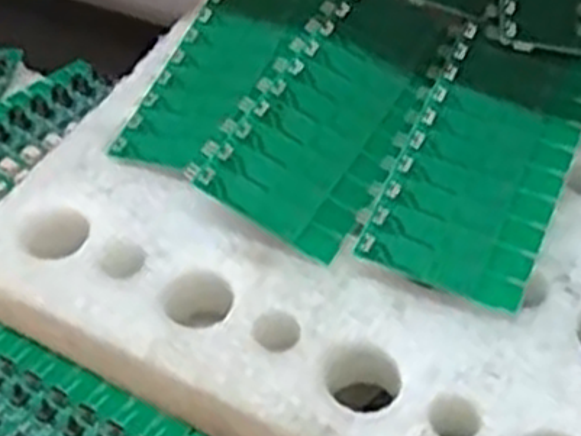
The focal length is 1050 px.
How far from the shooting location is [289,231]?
0.410 m

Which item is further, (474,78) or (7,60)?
(7,60)

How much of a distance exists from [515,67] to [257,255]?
0.141 meters

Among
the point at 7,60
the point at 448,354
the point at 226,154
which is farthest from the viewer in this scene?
the point at 7,60

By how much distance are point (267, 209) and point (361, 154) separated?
4.8 centimetres

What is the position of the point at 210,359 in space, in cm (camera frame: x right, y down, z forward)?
(-2.9, 5.1, 38.1)

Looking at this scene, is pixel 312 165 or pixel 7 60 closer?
pixel 312 165

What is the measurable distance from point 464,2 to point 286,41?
0.271 feet

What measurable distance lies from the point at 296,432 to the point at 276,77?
0.521ft

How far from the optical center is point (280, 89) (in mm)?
445

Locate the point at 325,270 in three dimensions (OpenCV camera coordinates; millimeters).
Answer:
(13, 20, 402)

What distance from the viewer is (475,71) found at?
0.452 metres

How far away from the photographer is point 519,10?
0.466 m

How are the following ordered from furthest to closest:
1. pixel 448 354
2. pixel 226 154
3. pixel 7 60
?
pixel 7 60, pixel 226 154, pixel 448 354

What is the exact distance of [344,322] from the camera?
0.389 meters

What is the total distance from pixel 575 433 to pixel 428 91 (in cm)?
15.7

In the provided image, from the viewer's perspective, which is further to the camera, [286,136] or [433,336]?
[286,136]

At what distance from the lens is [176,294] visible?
1.318 ft

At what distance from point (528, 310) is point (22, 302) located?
0.194 metres

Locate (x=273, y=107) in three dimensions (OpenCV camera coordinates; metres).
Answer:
(-0.007, -0.046, 0.439)

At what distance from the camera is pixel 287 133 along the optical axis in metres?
0.433

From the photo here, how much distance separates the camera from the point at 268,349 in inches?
15.06

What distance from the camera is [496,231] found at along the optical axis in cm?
40.1
